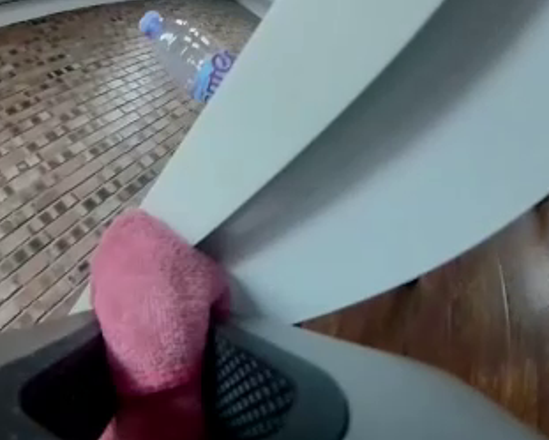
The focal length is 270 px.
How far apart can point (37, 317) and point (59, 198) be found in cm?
45.2

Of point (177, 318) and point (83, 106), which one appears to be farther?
point (83, 106)

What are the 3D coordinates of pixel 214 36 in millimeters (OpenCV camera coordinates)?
(-435, -1674, 2066)

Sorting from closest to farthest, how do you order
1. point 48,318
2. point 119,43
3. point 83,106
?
point 48,318, point 83,106, point 119,43

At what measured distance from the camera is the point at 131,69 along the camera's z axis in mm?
1274

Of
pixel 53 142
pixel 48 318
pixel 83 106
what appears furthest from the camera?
pixel 83 106

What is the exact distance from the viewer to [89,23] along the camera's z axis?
120.2 cm

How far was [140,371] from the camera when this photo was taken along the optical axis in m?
0.075

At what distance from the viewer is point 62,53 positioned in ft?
3.236

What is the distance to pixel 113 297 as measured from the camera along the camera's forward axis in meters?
0.080

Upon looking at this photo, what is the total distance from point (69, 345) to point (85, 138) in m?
1.218

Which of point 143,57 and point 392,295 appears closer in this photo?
point 392,295

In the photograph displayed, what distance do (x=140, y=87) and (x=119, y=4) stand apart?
44.87 inches

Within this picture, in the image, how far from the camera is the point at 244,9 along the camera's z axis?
115.66 inches

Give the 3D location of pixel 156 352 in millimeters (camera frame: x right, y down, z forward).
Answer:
(-34, 44, 77)

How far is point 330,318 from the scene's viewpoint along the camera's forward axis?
3.958ft

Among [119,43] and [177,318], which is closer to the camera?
[177,318]

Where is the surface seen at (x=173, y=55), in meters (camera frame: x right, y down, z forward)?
(-0.107, -0.197, 0.264)

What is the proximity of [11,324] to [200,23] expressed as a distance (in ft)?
8.868

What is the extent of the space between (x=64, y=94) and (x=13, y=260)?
87.2cm

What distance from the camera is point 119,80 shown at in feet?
3.874

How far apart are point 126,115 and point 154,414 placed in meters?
1.387

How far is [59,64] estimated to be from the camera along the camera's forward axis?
0.950 m
